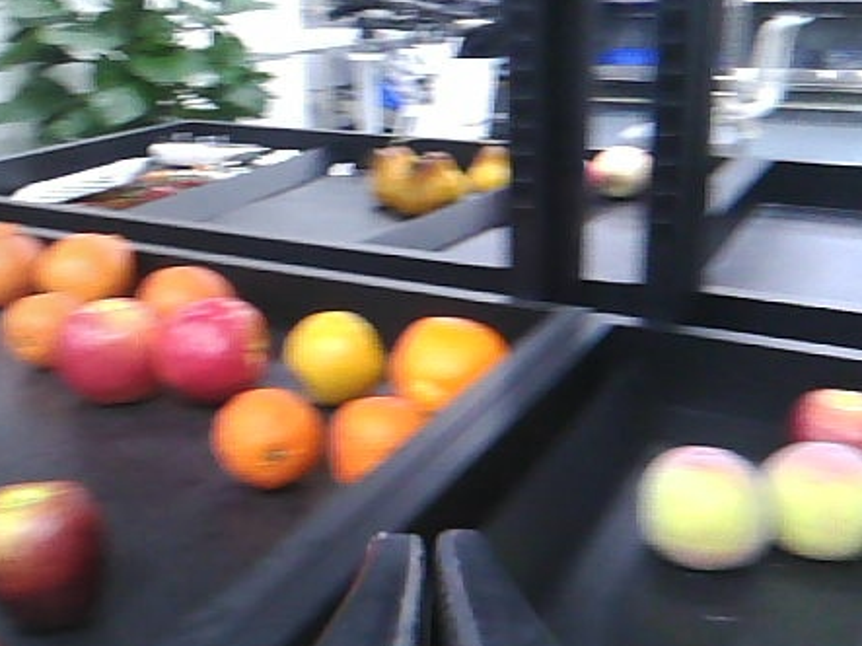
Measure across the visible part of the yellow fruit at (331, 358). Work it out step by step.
True size ≈ 7.8 cm
Opposite edges: (302, 382), (372, 326)
Size in pixels = √((372 − 302)² + (382 − 326)²) = 90 px
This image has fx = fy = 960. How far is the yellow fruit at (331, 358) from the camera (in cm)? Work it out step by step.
Depth = focal length × true size / size in pixels = 960 × 7.8 / 90 = 83.2 cm
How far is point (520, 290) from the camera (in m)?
0.944
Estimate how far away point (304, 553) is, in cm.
52.2
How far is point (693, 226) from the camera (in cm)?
84.3
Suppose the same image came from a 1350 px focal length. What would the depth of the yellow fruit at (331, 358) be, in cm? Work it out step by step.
Depth = focal length × true size / size in pixels = 1350 × 7.8 / 90 = 117.0 cm
